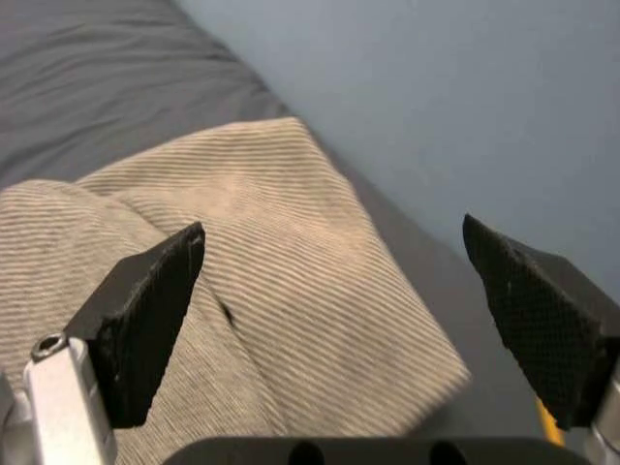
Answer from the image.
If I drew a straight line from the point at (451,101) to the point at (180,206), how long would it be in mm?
Straight line: 404 millimeters.

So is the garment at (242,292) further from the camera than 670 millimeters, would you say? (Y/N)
N

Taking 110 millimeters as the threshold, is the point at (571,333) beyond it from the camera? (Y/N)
N

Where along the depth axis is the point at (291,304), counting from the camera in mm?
269 millimeters.

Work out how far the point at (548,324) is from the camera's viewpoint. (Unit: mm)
I'd estimate 83 millimeters.

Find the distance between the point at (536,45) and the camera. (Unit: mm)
It's roughly 384 millimeters from the lens.

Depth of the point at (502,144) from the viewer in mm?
441 millimeters or so.

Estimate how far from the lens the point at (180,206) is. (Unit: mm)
It's 355 millimeters away.

